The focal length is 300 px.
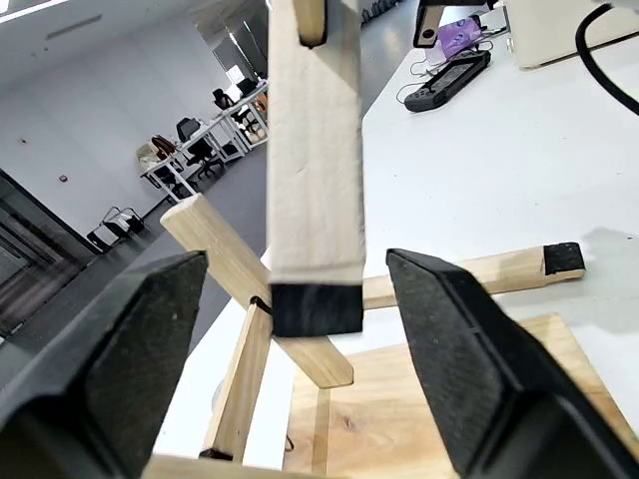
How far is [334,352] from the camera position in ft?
0.83

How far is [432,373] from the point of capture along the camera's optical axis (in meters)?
0.07

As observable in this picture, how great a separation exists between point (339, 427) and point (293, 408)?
5.5 cm

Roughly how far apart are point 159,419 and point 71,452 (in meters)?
0.02

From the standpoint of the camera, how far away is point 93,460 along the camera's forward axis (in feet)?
0.18

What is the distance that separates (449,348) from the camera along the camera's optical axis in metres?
0.06

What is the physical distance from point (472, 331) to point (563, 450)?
20 millimetres

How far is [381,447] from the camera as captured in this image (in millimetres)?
230

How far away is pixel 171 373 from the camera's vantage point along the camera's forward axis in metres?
0.08

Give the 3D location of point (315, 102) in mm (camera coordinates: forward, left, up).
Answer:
(109, 1, 54)

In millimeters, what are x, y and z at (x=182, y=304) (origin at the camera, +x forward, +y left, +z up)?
(83, 37, -14)

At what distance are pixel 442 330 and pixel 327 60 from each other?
0.328 ft

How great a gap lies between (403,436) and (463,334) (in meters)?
0.21

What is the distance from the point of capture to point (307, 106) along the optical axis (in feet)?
0.36

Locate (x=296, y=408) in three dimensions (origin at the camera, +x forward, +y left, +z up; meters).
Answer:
(0.292, 0.021, -0.151)

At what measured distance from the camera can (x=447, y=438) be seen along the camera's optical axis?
0.07 metres

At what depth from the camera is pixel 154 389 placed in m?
0.07

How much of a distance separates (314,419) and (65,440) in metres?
0.26
